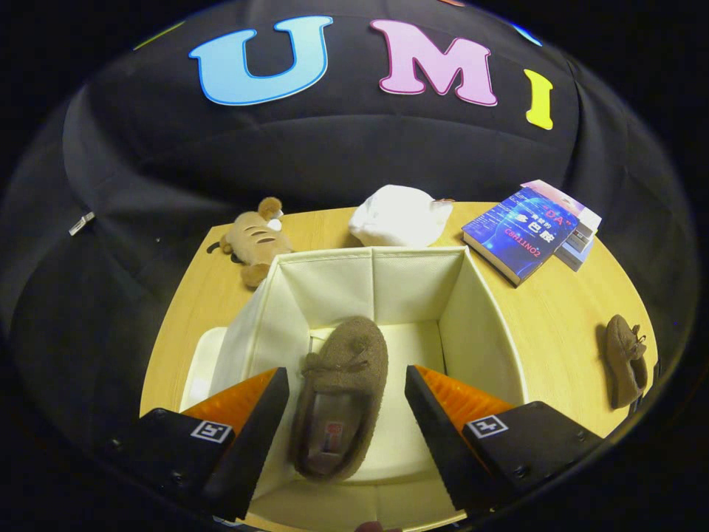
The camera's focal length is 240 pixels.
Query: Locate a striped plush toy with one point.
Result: (253, 240)
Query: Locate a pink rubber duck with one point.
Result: Not in frame
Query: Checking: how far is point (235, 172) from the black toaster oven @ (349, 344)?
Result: No black toaster oven visible
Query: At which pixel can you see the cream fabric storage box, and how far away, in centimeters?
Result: (471, 310), 21.0 centimeters
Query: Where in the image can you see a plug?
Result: Not in frame
